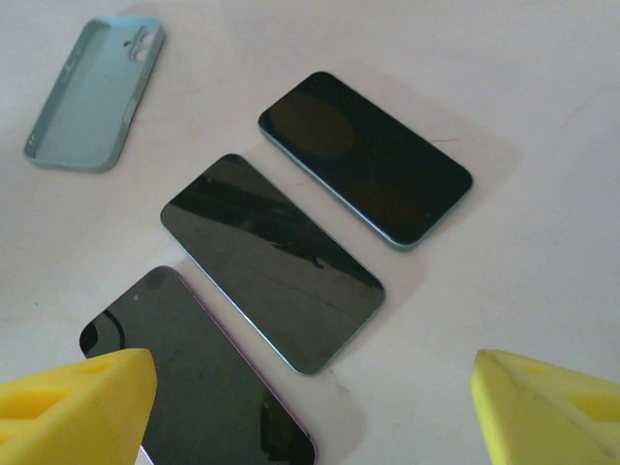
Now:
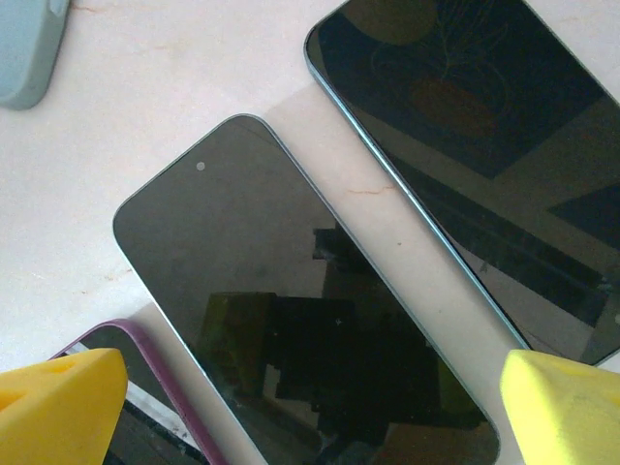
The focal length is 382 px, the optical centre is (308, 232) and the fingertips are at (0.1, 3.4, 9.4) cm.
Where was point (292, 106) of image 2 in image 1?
[254, 150]
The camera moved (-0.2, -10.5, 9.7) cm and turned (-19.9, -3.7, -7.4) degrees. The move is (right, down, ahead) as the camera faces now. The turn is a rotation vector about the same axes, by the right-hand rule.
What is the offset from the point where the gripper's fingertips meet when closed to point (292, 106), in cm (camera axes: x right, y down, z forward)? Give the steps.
In image 1: (254, 150)
Lens distortion: small
With the camera's turn undone = (254, 150) rotated by (19.9, 3.7, 7.4) degrees = (295, -11)
Shift in y = -11 - 106 = -117 px
Pixels from centre = -11 - 232 = -243 px
Depth = (focal length * move down - pixels from centre * move ahead) / shift = (382 * (-10.5) - (-243) * 9.7) / (-117) = (-4011 - (-2357.1)) / (-117) = -1653.9 / (-117) = 14.1 cm
Right of the camera = (x - centre x) * depth / focal length = (292 - 308) * 14.1 / 382 = -0.6 cm
Down from the camera = (y - centre y) * depth / focal length = (106 - 232) * 14.1 / 382 = -4.7 cm
Offset = (right, down, depth) - fingertips = (-0.6, -4.7, 14.1) - (0.1, 3.4, 9.4) = (-0.7, -8.1, 4.7) cm
Between the fingers? no
